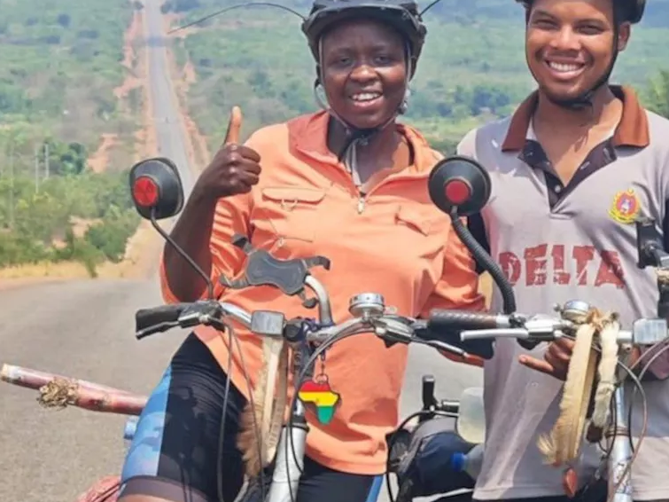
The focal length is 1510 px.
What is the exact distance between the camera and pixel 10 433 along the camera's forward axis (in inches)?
393

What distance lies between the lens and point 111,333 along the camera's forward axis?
1774 centimetres

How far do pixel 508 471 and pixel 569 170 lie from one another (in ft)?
2.35

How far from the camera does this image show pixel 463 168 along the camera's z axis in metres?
3.06

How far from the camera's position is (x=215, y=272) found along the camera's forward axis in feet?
12.3

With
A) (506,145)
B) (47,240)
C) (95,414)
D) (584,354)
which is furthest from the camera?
(47,240)

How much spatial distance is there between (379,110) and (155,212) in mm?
808

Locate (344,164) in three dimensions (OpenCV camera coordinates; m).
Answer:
(0.02, -0.22, 3.79)

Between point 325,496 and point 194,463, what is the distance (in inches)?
12.5

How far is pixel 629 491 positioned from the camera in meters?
3.10

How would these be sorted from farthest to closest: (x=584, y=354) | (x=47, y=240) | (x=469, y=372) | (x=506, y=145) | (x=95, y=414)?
1. (x=47, y=240)
2. (x=469, y=372)
3. (x=95, y=414)
4. (x=506, y=145)
5. (x=584, y=354)

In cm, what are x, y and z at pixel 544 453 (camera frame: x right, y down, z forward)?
(46, 44, 330)

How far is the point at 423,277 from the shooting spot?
12.0 feet

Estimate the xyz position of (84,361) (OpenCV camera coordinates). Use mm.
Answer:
(-2371, 1048, 14422)

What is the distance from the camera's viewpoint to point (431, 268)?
3.69m

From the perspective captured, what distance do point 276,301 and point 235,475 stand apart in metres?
0.42

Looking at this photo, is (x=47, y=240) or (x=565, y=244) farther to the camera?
(x=47, y=240)

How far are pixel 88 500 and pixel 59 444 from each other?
5.58 metres

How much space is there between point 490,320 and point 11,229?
6905 centimetres

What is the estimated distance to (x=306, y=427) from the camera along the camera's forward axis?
10.8 ft

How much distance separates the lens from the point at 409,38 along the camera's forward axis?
3.77m

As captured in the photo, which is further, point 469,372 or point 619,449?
point 469,372

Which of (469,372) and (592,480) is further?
(469,372)
